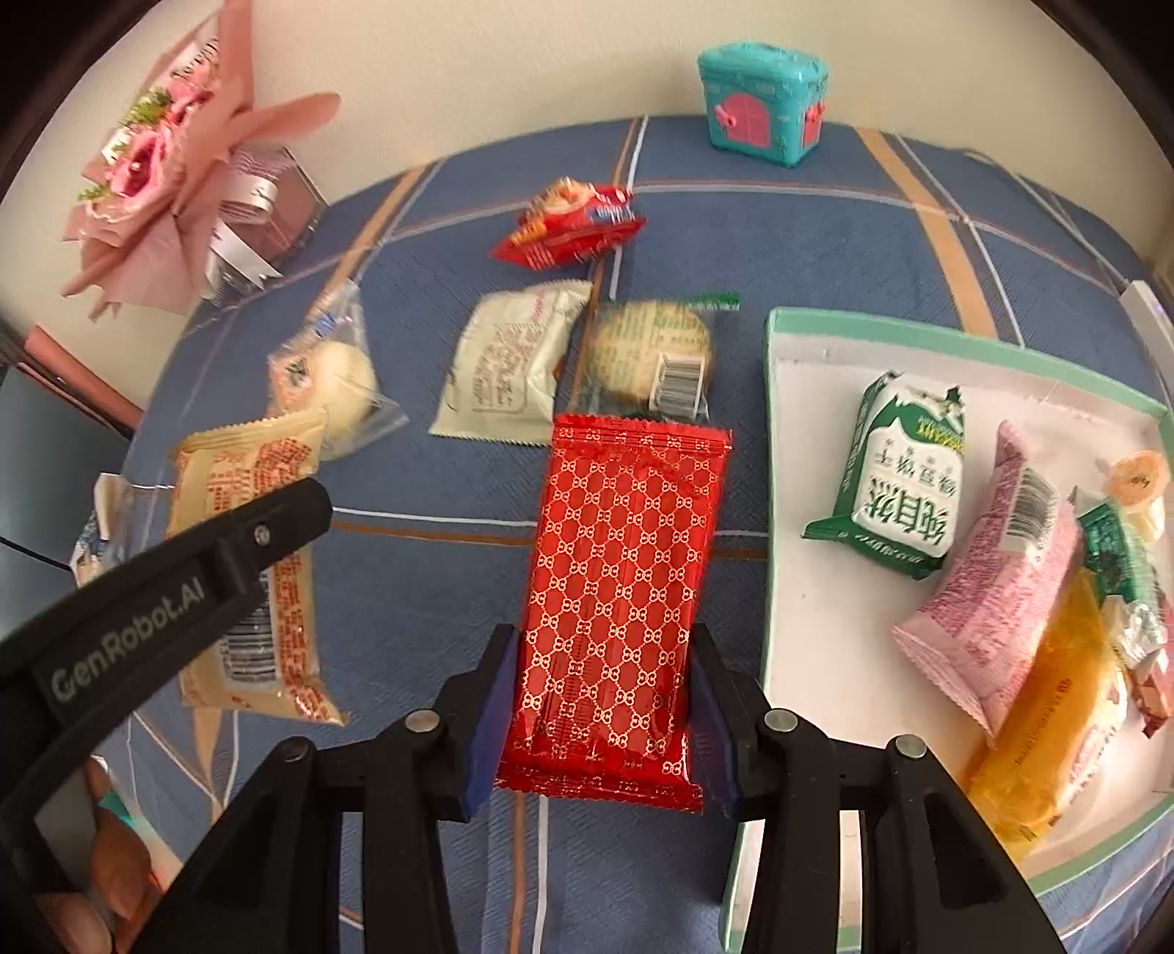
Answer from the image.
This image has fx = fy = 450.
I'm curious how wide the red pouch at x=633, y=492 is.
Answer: I'd say 41 millimeters.
